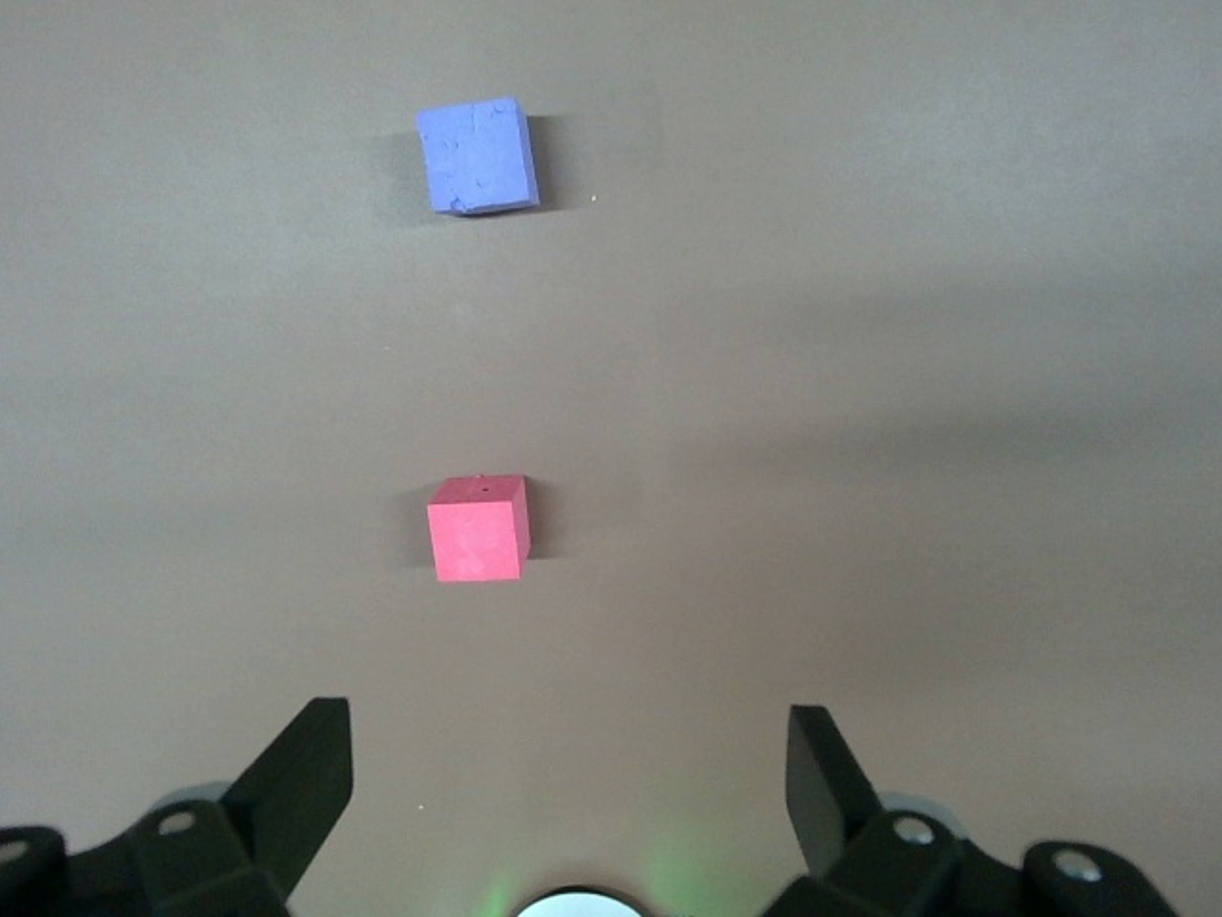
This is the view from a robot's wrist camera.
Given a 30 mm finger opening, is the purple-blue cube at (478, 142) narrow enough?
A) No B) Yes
A
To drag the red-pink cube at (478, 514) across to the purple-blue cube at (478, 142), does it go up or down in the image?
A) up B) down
A
